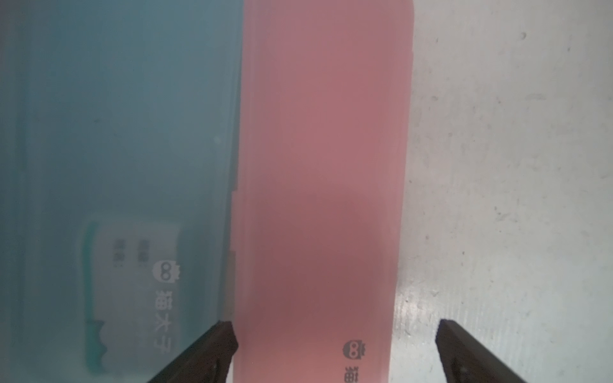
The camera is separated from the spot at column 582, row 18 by 4.9 inches.
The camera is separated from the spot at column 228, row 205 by 4.1 inches.
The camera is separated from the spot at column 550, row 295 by 5.2 inches.
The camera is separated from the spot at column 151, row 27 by 3.9 inches.
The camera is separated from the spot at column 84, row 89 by 3.8 inches.
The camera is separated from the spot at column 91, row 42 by 3.8 inches.
